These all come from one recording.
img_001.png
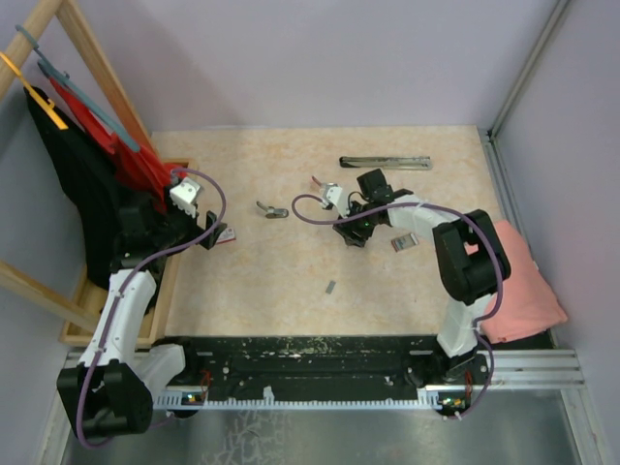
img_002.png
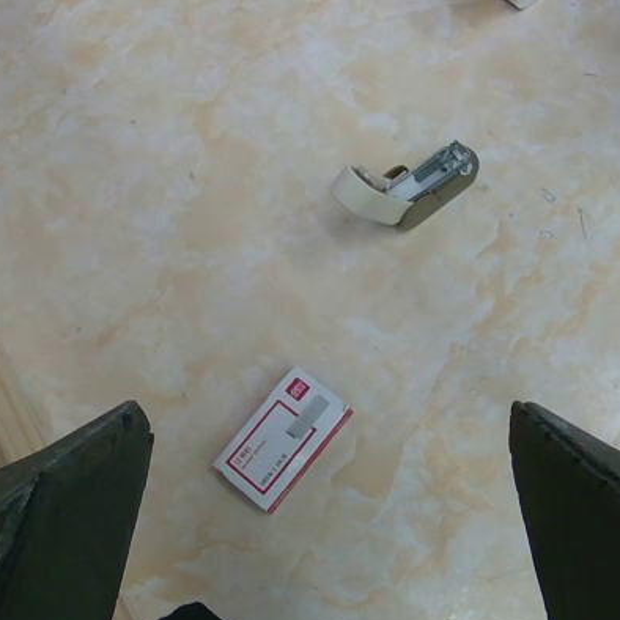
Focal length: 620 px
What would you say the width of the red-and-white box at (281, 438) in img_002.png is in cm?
4.0

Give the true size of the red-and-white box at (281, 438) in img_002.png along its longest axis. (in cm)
6.8

